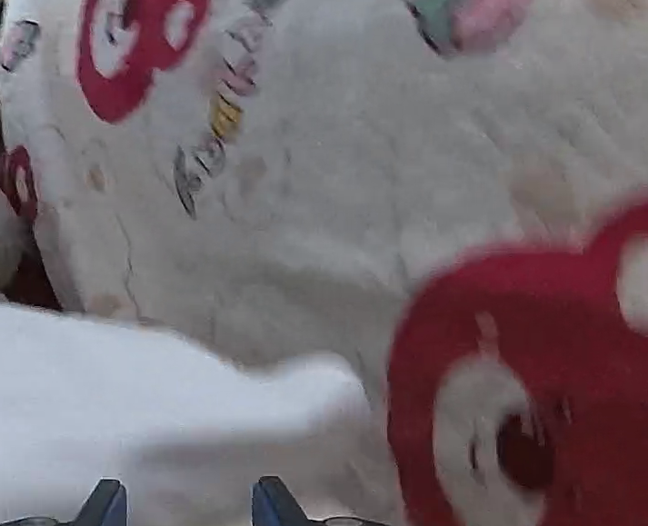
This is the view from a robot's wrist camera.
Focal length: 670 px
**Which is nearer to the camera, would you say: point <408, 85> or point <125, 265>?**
point <408, 85>

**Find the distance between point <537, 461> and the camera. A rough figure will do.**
approx. 36 centimeters

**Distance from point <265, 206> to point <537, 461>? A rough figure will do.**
approx. 25 centimeters

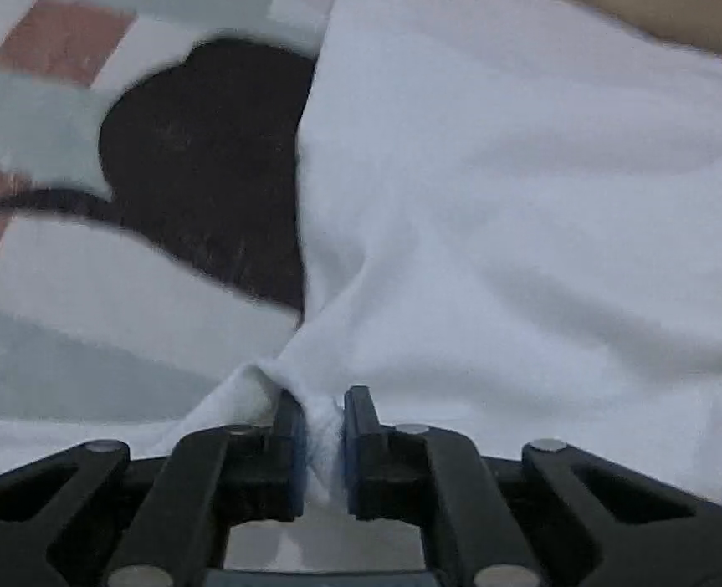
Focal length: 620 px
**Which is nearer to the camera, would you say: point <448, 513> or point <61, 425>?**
point <448, 513>

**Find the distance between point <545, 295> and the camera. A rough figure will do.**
approx. 28 centimeters

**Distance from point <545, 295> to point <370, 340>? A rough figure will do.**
approx. 9 centimeters

